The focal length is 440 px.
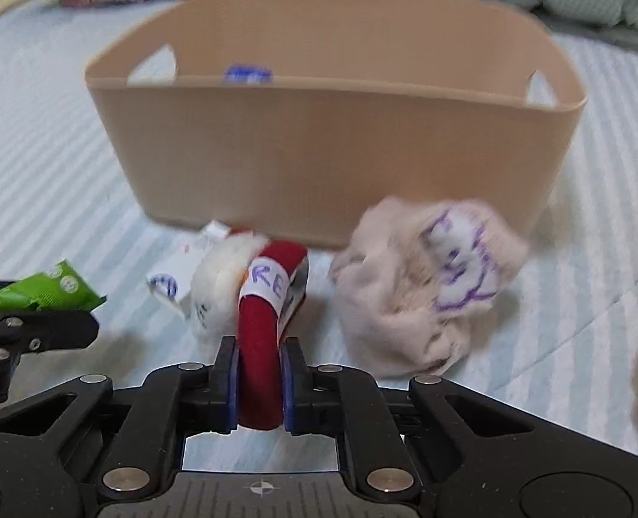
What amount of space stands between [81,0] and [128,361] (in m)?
0.928

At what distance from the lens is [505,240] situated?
0.634 feet

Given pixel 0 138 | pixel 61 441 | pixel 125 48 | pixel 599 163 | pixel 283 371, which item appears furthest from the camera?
pixel 0 138

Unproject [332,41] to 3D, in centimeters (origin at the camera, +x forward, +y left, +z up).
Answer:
(35.9, -1.6, 18.9)

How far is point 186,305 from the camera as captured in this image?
24.2cm

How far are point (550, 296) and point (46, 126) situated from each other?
0.488m

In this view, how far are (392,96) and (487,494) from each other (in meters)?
0.168

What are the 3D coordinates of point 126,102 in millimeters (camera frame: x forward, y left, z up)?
(216, 103, 85)

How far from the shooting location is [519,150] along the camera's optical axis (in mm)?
198

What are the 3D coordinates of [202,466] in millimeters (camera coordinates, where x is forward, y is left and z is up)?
(186, 51, -96)

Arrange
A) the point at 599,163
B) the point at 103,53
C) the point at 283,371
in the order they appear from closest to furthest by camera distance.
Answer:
1. the point at 283,371
2. the point at 103,53
3. the point at 599,163

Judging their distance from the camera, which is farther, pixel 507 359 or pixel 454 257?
pixel 507 359

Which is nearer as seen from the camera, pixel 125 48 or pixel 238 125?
pixel 238 125

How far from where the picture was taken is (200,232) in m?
0.292

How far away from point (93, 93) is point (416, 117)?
6.97 inches

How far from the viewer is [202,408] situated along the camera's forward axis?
87mm

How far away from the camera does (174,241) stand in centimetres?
28.9

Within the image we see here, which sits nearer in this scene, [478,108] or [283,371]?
[283,371]

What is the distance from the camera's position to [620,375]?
0.203m

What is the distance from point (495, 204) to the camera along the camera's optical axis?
8.91 inches

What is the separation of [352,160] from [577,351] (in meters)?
0.163

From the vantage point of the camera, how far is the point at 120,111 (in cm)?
22.2

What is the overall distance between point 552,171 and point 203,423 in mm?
210
